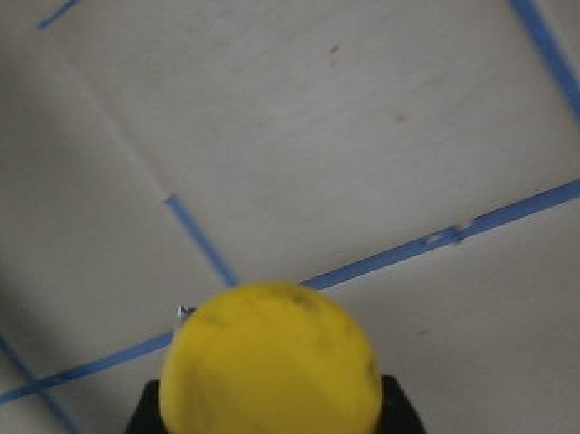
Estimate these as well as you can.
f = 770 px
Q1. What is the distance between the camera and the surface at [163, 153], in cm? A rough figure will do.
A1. 49 cm

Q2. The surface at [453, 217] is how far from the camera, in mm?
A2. 456 mm

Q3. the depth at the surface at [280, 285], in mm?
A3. 145 mm

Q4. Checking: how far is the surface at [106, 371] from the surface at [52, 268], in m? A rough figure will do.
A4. 0.10 m

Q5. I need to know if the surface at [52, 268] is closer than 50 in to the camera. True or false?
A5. true

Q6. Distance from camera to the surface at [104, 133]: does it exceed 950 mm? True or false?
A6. false

